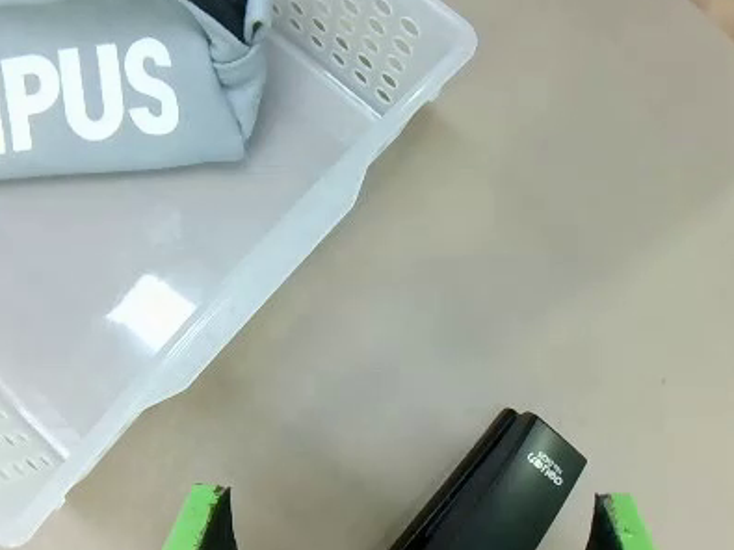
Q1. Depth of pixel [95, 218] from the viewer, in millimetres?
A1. 254 millimetres.

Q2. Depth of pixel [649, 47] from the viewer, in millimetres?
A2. 303 millimetres.

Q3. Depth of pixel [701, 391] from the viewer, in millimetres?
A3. 270 millimetres.

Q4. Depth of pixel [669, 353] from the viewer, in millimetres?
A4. 272 millimetres.

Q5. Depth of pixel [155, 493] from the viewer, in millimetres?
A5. 237 millimetres.

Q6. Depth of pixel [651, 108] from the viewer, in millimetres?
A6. 295 millimetres.

